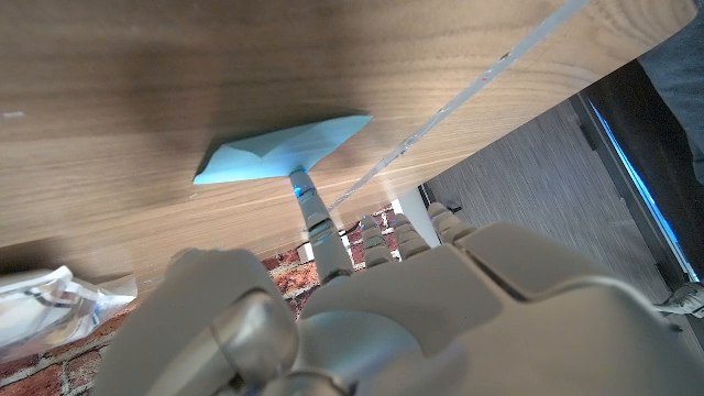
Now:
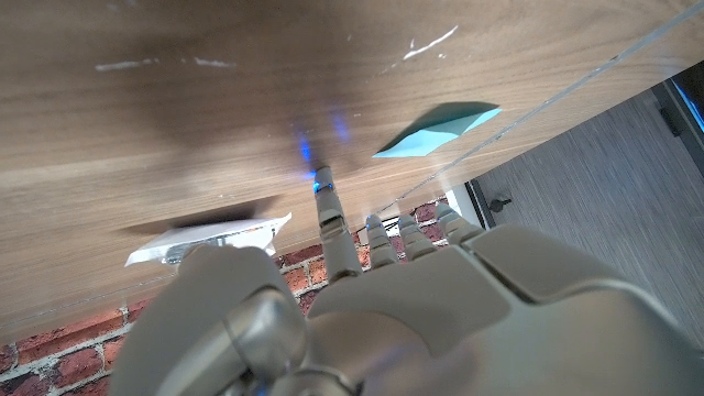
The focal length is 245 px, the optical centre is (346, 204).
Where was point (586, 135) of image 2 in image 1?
[523, 147]
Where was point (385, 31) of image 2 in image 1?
out of view
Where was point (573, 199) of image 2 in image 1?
[514, 207]
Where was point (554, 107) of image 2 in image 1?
[458, 117]
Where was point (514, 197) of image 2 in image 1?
[463, 205]
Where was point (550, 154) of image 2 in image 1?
[493, 164]
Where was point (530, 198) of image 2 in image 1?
[478, 206]
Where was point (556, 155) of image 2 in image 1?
[498, 165]
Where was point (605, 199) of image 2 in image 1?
[540, 207]
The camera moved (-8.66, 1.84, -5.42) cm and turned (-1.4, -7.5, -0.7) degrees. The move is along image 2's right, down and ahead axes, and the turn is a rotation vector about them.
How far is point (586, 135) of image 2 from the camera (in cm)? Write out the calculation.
Match in image 1: (523, 147)
Lens distortion: small
Without the rotation = (523, 147) rotated by (1.4, 7.5, 0.7) degrees = (580, 136)
Parallax in x = 580 - 586 = -6 px, too small to triangulate
Depth by eye ≈ 122.2 cm
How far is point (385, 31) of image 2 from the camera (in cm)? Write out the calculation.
Match in image 1: out of view, so can't triangulate
Depth by eye ≈ 8.7 cm
